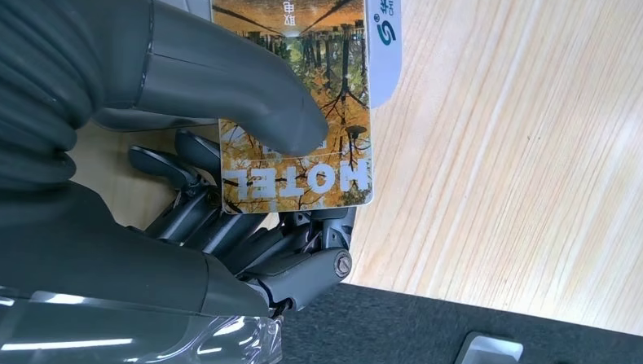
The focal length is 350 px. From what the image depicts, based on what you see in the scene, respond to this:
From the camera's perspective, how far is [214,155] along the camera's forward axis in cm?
13.8

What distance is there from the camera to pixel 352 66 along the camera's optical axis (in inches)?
4.69

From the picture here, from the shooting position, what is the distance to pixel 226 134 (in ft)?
0.414

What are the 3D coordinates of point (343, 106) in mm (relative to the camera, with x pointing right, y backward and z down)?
(8, -121, -26)

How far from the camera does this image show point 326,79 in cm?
12.0

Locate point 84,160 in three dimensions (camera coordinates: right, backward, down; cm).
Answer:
(-10.3, -15.0, -0.9)

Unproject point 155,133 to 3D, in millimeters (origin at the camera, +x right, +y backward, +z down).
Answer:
(-75, -156, -22)

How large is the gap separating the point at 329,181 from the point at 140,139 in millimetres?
91

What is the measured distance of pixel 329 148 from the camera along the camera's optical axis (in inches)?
4.85

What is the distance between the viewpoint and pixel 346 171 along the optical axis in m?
0.124

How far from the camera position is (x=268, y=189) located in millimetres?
127

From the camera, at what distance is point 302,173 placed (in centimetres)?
12.5

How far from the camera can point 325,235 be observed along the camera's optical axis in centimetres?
13.4

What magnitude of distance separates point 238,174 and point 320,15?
0.062 meters
